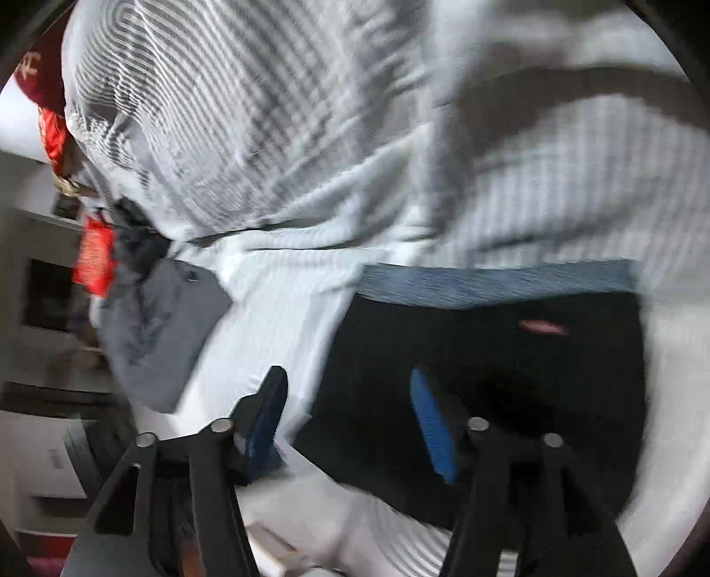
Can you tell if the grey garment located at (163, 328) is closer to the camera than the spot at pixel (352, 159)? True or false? False
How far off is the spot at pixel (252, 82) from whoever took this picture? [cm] 16.5 centimetres
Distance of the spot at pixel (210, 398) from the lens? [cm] 41.1 centimetres
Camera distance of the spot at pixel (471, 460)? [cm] 6.2 centimetres
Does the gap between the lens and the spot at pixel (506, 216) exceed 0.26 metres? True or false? False
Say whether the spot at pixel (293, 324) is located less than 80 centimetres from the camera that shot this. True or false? True
